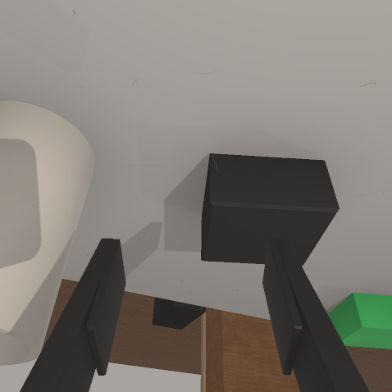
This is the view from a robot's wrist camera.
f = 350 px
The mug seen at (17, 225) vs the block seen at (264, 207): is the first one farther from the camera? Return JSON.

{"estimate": false}

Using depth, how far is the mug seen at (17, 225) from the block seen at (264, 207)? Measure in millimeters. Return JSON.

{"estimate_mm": 103}

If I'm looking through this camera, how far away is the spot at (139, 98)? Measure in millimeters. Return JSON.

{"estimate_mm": 155}

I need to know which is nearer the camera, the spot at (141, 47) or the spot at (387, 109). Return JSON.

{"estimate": "spot at (141, 47)"}

